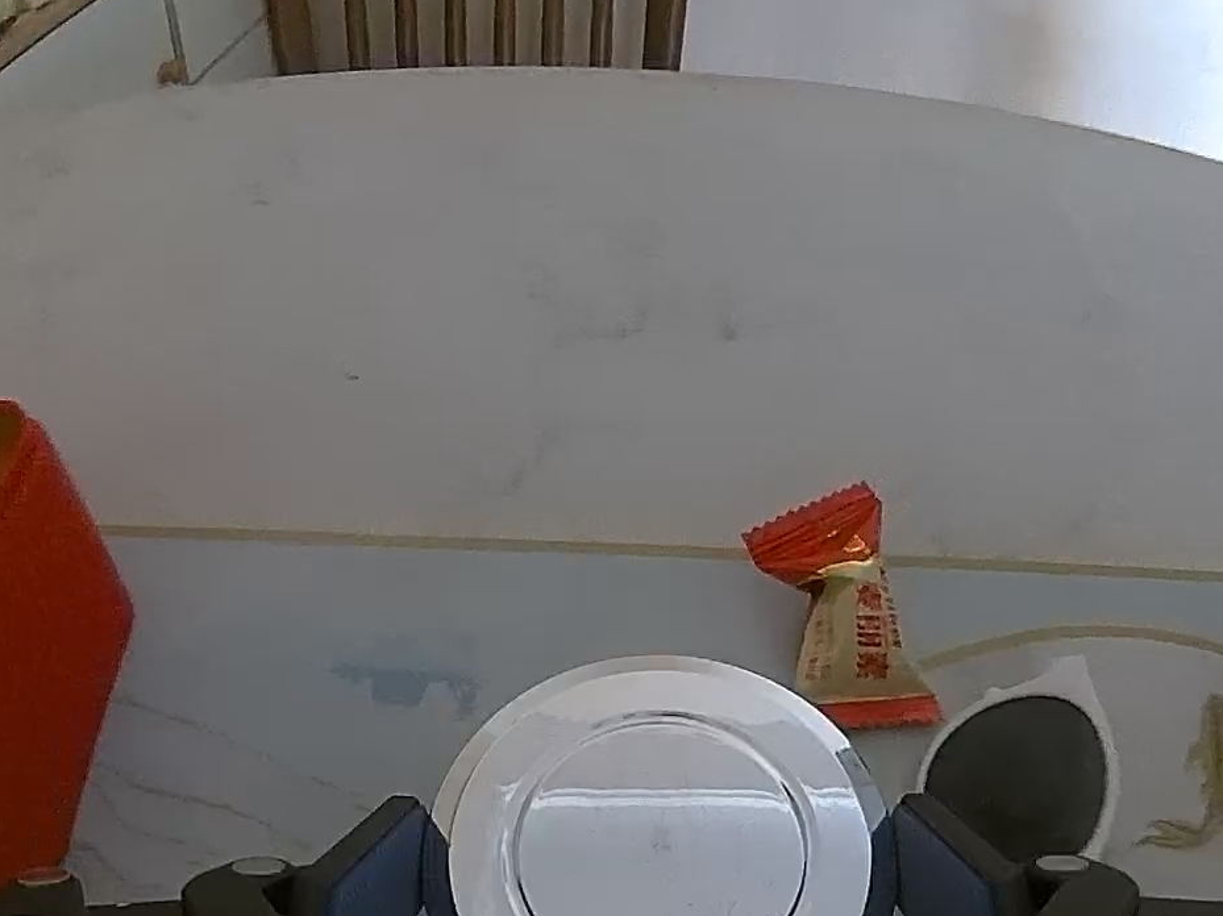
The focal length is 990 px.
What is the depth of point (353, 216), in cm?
34.4
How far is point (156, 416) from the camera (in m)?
0.272
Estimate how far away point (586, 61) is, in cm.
94.6
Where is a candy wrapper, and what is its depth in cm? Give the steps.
Pixel: (819, 548)
Edge pixels: (806, 505), (880, 726)
Size in pixels = sqrt((880 - 806)^2 + (726 - 505)^2) = 233 px
Real size ≈ 5.3 cm
Distance = focal length * real size / size in pixels = 990 * 5.3 / 233 = 22.5 cm
